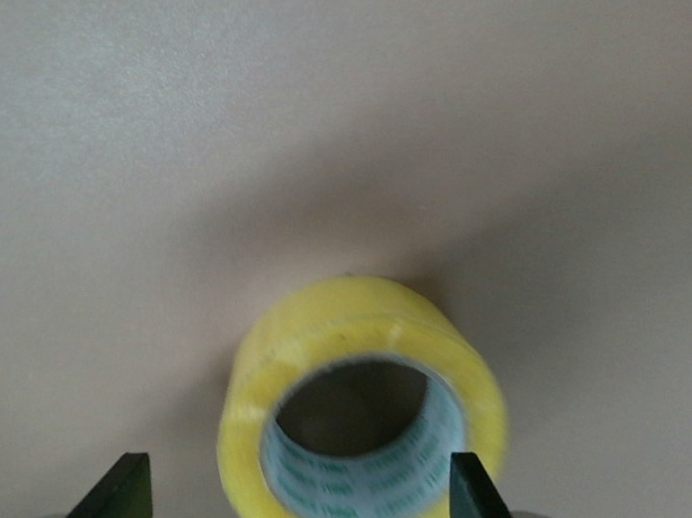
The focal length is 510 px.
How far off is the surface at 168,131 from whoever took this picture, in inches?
7.9 inches.
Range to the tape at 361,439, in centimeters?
24.3 centimeters.
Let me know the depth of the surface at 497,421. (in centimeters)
18.6 centimeters.
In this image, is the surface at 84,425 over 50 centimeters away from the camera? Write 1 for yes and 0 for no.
0
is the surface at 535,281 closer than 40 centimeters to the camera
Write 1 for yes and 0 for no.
1
